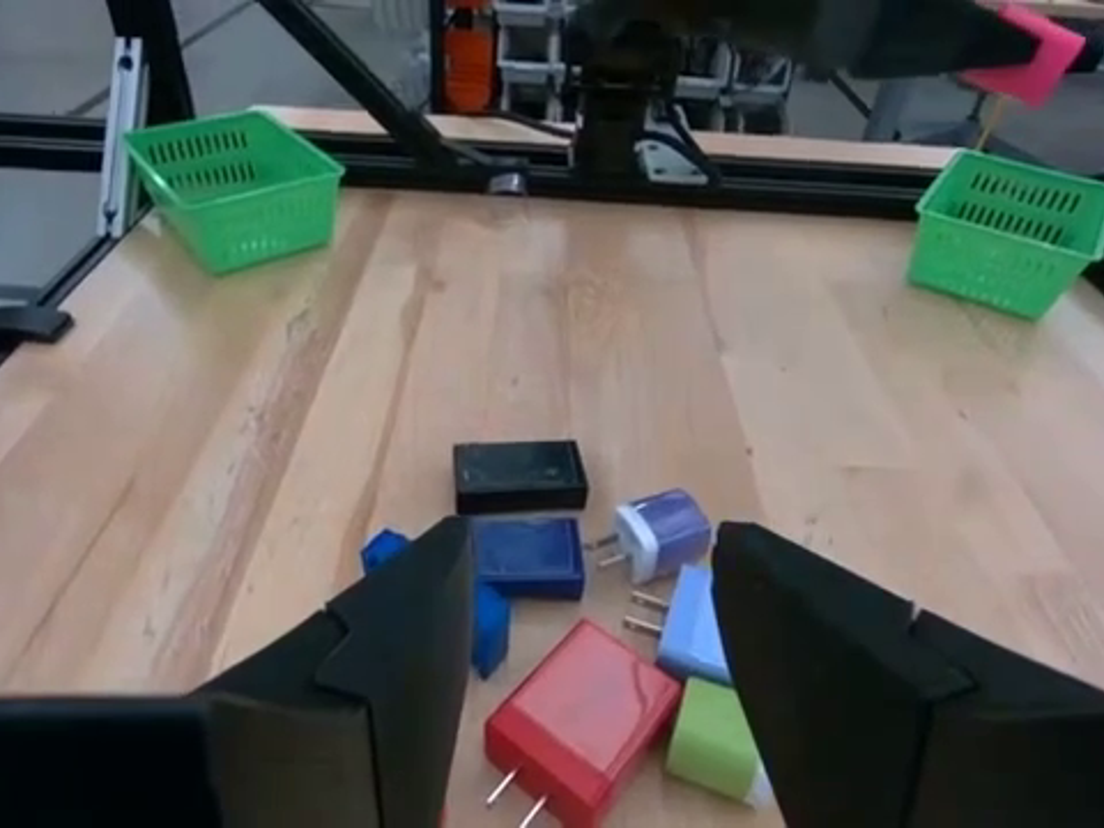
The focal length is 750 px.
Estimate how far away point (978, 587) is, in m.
0.329
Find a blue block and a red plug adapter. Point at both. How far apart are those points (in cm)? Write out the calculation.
Blue block: pixel (527, 550), depth ≈ 31.4 cm
Red plug adapter: pixel (589, 709), depth ≈ 24.9 cm
Offset in the image plane ≈ 4.7 cm
Depth offset = 31.4 − 24.9 = 6.5 cm
Distance = √(offset in the image plane² + depth offset²) = √(4.7² + 6.5²) = 8.0 cm
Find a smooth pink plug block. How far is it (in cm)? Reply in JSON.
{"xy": [1024, 81], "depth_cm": 34.9}
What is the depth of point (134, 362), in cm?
42.7
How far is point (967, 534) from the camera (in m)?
0.354
